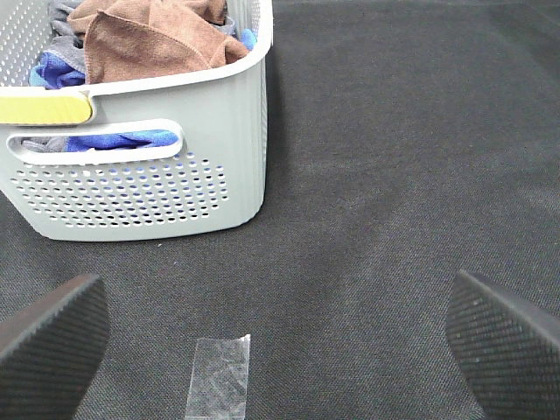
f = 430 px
1. What horizontal direction in the frame should the light-brown towel near (158, 39) be shifted so that it lines up with the gripper? Format: JSON
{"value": "right"}
2. Moving the grey perforated basket near (141, 187) toward the light-brown towel near (158, 39): up or down, as seen in the picture? Format: JSON
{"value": "up"}
3. For the gripper to distance itself from the grey perforated basket near (141, 187), does it need to move left or right? Format: JSON
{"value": "right"}
